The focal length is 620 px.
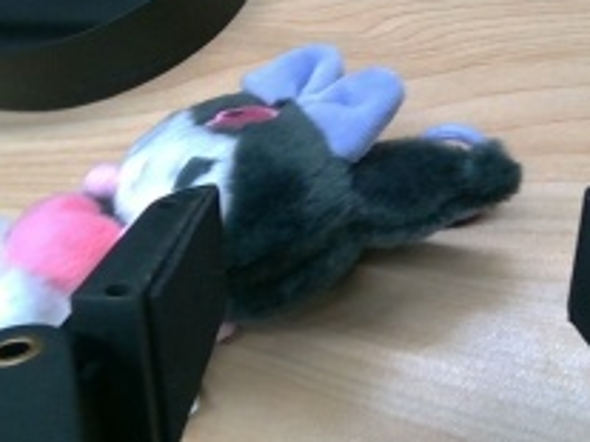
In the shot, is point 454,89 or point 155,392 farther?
point 454,89

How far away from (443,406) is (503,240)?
0.049 meters

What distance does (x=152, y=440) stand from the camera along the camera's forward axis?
0.074 metres

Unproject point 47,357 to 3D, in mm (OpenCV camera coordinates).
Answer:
(-26, 14, 68)

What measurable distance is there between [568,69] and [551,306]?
3.53 inches

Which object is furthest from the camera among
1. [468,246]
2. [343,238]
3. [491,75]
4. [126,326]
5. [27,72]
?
[27,72]

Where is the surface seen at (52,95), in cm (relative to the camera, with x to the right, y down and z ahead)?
(-9.6, -5.0, 25.4)

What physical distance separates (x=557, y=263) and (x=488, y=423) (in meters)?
0.047

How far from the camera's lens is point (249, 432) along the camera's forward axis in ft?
0.506

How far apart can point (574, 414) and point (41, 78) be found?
0.219 m

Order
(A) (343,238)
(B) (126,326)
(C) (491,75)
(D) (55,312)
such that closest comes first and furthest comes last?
(B) (126,326), (D) (55,312), (A) (343,238), (C) (491,75)

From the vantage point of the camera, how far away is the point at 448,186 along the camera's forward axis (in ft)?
0.490

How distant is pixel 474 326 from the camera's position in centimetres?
15.4

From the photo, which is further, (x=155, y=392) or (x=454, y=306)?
(x=454, y=306)

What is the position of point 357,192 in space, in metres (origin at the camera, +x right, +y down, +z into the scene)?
(0.015, -0.007, 0.148)

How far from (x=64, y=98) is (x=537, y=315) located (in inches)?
7.80

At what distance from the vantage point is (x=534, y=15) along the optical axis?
0.219m

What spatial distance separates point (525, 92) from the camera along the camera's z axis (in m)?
0.197

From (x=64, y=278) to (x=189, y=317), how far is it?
5.8 cm

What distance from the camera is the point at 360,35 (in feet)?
0.783

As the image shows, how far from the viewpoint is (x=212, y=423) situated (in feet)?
0.520

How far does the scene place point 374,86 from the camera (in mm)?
152

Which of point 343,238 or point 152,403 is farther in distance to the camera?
point 343,238
